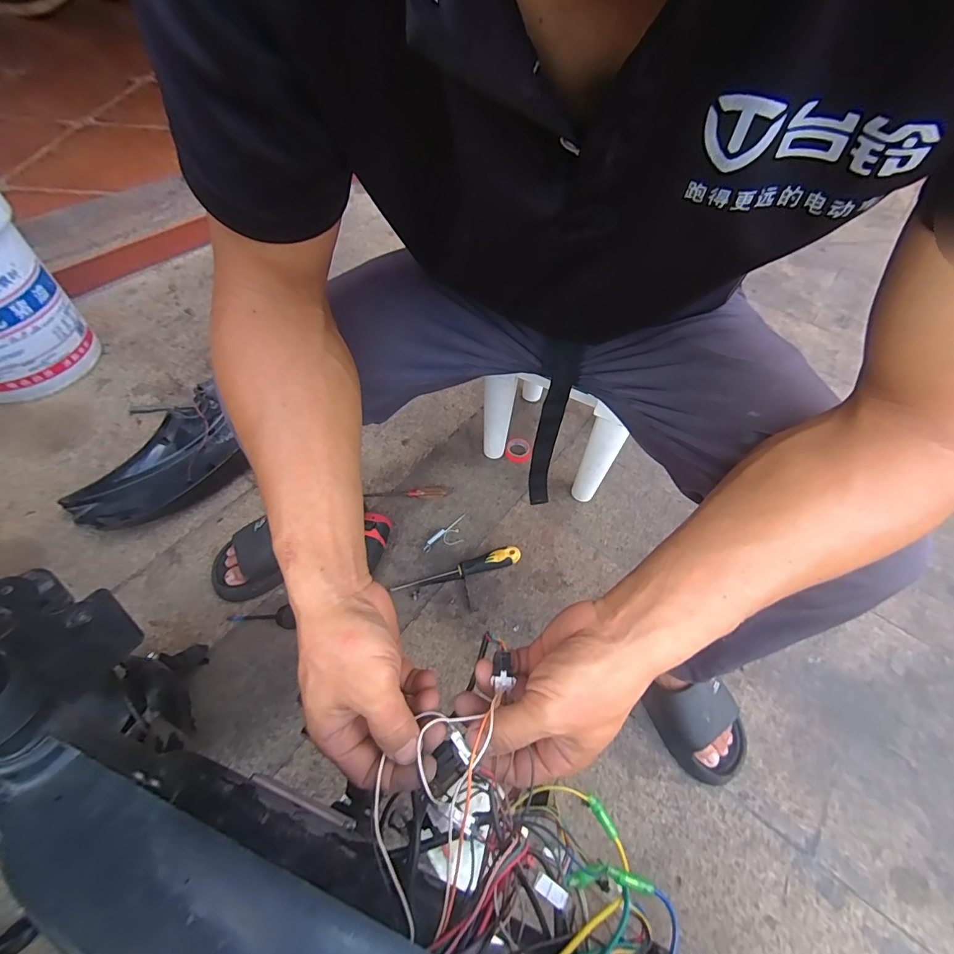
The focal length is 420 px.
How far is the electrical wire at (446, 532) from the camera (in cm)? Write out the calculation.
Edge pixels: (423, 545), (464, 518)
Real size across the view: about 9.0 cm
Size in pixels = sqrt((464 - 423)^2 + (545 - 518)^2) = 49 px
Distance = focal length * real size / size in pixels = 420 * 9.0 / 49 = 77.1 cm
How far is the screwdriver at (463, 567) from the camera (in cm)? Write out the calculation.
Edge pixels: (390, 591), (520, 552)
Real size across the view: about 23.4 cm
Size in pixels = sqrt((520 - 390)^2 + (591 - 552)^2) = 136 px
Distance = focal length * real size / size in pixels = 420 * 23.4 / 136 = 72.3 cm
